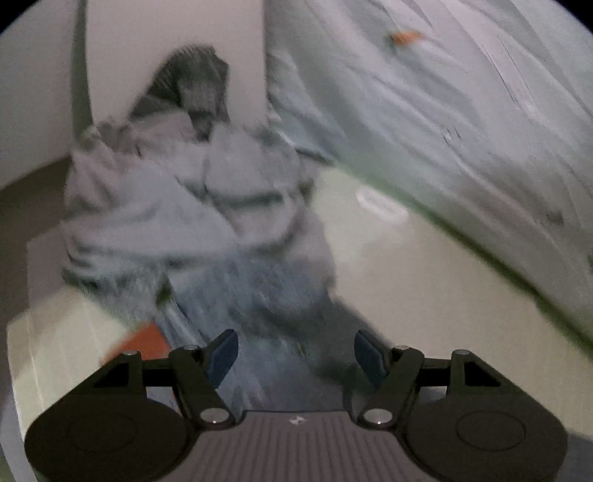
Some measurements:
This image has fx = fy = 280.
Which is closest to the camera between the spot at pixel (x=245, y=72) and the spot at pixel (x=399, y=140)?
the spot at pixel (x=399, y=140)
Which is closest to the camera between the spot at pixel (x=505, y=316) and the dark checked cloth at (x=193, y=81)?
the spot at pixel (x=505, y=316)
Which is closest to the camera between the spot at pixel (x=114, y=320) and the spot at pixel (x=516, y=220)?
the spot at pixel (x=114, y=320)
is the spot at pixel (x=256, y=201) closer than 200 millimeters to the camera
no
At what distance from the camera does the spot at pixel (x=470, y=264) appear?
371 millimeters
